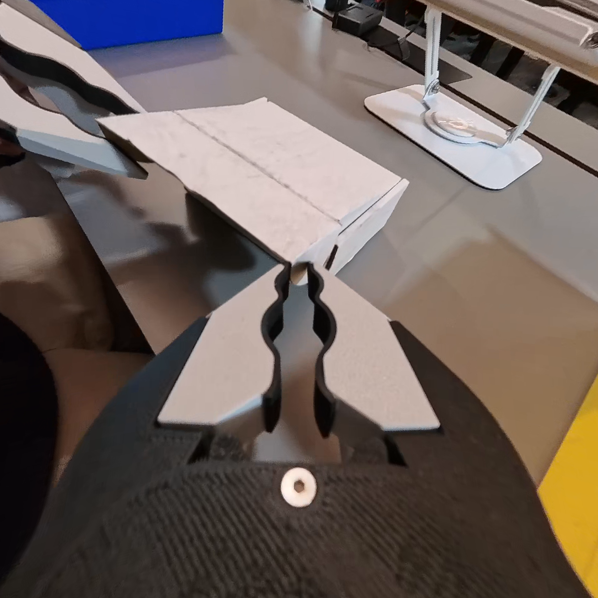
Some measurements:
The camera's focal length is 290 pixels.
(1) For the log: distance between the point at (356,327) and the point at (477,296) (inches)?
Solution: ~8.1 in
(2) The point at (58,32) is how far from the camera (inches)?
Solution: ~6.8 in
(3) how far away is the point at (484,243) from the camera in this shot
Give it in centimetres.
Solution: ~28.3 cm
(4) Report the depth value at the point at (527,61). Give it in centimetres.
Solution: ~257.6 cm
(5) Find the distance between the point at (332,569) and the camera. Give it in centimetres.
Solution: ~4.3 cm
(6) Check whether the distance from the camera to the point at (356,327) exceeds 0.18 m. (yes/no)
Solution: no
